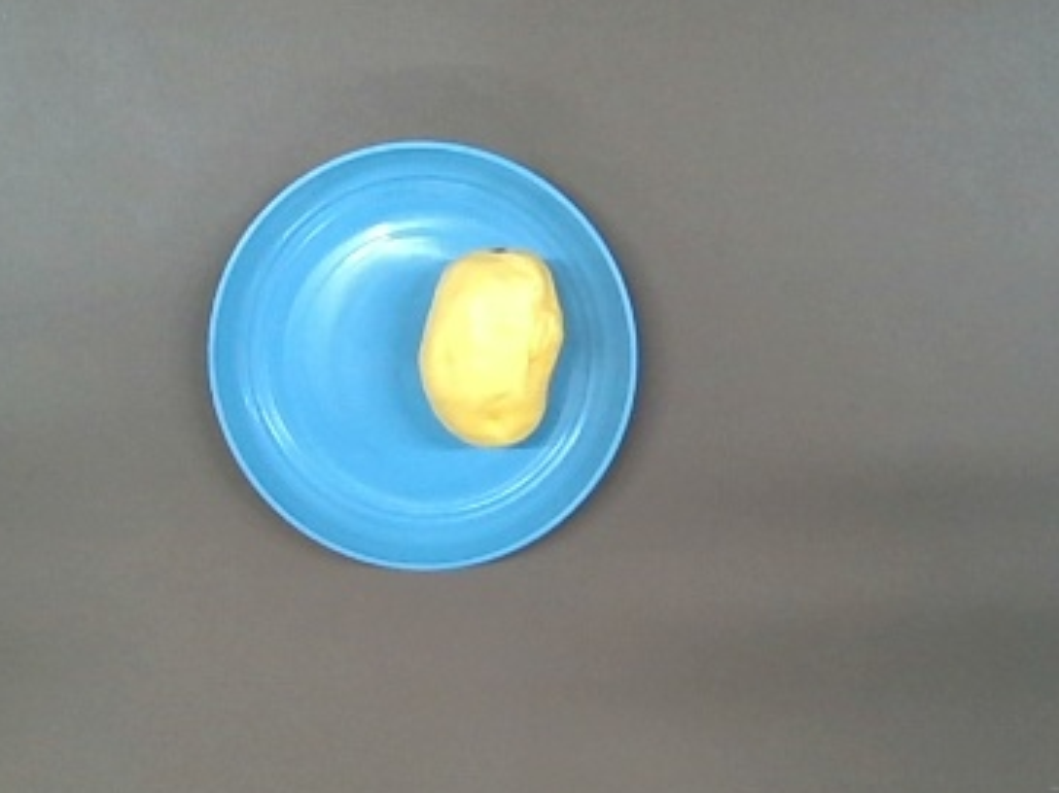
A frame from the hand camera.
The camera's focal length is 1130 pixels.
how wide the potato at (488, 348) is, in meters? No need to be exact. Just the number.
0.06
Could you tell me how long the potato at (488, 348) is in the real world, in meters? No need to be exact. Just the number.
0.09
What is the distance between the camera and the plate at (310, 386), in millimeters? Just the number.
539
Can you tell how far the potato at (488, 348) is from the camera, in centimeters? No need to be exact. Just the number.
49
